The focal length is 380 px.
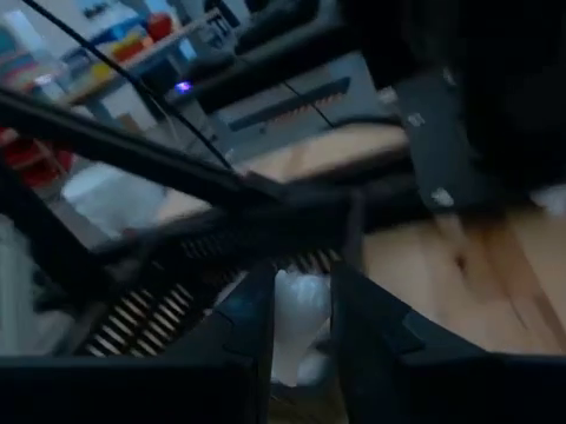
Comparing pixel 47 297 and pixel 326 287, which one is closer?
pixel 326 287

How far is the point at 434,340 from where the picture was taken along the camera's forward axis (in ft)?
0.21

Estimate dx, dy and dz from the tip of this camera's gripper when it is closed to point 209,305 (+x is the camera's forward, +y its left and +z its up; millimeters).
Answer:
(146, 54, -44)

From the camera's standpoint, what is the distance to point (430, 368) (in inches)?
2.21

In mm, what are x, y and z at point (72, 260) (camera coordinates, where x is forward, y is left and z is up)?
(324, 185, -43)

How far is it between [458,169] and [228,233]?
0.487ft

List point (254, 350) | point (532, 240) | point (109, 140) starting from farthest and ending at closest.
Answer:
point (109, 140), point (532, 240), point (254, 350)

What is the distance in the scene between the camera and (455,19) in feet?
0.58

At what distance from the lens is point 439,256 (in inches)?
8.36

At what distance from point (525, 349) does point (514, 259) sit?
1.94 inches

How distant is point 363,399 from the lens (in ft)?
0.25

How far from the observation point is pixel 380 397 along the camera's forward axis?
70 mm

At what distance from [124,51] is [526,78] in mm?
1915

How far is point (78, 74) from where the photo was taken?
5.555ft

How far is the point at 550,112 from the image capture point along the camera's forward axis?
7.74 inches

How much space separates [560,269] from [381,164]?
0.425ft

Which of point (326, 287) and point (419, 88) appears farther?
point (419, 88)

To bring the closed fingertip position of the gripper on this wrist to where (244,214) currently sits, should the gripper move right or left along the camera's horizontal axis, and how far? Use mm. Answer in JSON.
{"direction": "left", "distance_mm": 30}

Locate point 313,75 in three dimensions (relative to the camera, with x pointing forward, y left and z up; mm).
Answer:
(611, -47, 216)

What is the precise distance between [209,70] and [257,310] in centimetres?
64.1

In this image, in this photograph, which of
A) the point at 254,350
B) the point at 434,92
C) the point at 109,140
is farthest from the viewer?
the point at 434,92

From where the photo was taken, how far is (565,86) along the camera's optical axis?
0.19 meters

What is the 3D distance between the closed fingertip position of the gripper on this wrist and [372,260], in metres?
0.13

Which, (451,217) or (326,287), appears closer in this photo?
(326,287)

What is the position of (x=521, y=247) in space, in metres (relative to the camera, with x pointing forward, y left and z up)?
(0.193, -0.117, -0.018)

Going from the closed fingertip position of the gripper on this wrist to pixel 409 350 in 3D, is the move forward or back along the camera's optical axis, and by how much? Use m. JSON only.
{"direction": "back", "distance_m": 0.047}

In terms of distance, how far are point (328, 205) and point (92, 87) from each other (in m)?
1.82
